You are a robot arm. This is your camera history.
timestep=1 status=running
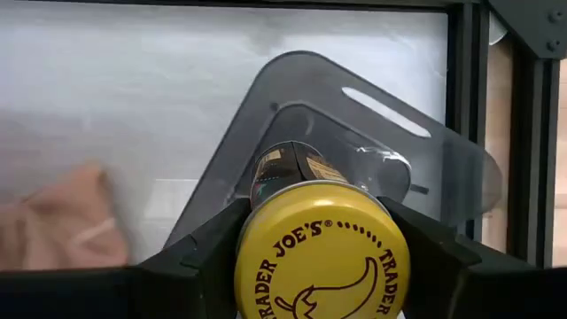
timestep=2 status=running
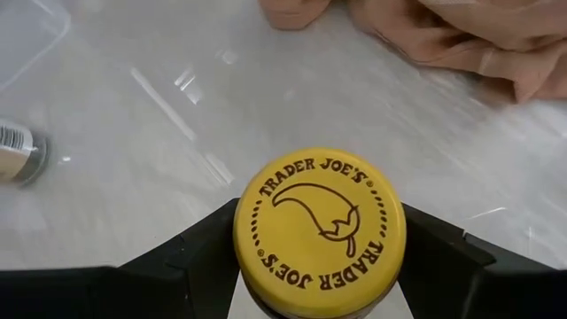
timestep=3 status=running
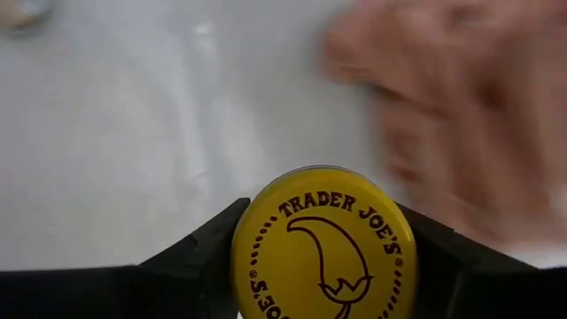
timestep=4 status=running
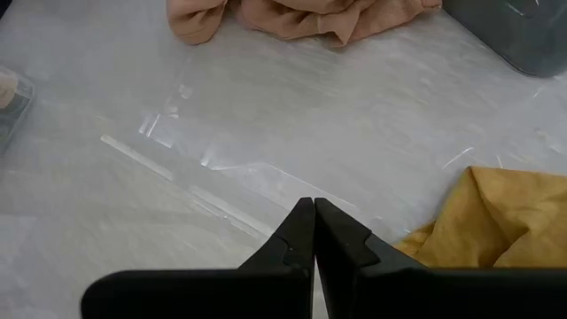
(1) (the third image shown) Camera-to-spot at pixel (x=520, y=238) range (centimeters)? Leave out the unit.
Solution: 19.3
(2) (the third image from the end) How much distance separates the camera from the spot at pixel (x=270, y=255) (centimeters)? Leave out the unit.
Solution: 7.6
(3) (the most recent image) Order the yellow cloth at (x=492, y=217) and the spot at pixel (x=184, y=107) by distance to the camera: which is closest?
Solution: yellow cloth at (x=492, y=217)
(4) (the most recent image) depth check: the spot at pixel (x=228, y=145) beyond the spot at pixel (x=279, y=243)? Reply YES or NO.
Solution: YES
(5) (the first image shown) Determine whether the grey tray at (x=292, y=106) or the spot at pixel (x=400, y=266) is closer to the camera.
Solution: spot at pixel (x=400, y=266)
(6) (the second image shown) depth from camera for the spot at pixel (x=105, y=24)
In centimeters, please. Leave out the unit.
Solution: 31.6
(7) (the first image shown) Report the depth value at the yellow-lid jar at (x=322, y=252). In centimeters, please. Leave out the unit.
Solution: 6.9
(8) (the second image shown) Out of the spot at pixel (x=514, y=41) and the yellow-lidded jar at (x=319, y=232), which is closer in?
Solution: yellow-lidded jar at (x=319, y=232)
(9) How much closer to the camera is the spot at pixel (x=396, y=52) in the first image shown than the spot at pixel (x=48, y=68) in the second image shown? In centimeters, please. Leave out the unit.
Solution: 9.4
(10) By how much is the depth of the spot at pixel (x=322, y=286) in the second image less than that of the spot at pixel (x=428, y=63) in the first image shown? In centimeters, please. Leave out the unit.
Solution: 15.4
